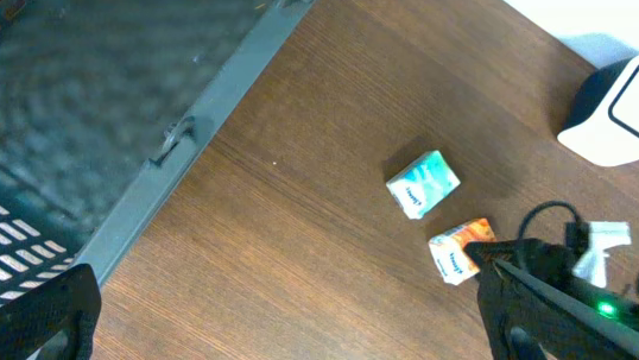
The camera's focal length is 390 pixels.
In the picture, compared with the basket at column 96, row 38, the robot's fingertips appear lower.
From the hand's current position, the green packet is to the right.
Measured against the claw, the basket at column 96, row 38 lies left.
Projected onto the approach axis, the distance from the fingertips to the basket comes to 361 mm.
